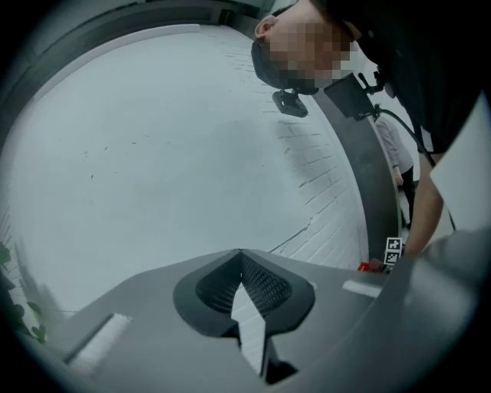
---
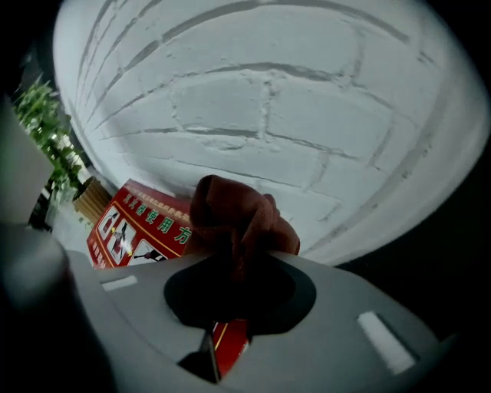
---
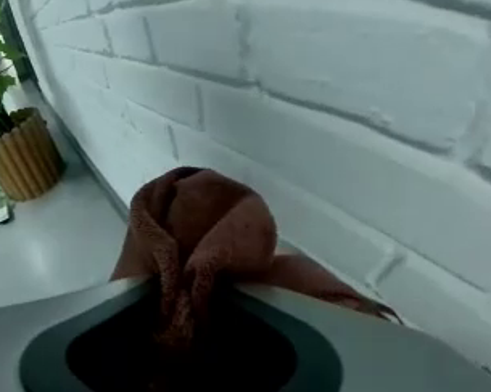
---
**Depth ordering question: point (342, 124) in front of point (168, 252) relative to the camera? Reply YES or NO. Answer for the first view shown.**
NO.

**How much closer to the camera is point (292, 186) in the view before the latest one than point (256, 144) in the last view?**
0.032m.

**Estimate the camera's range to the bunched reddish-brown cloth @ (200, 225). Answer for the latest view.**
0.106m.

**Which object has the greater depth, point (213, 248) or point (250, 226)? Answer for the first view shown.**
Point (250, 226).

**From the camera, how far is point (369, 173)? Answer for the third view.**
0.127m.

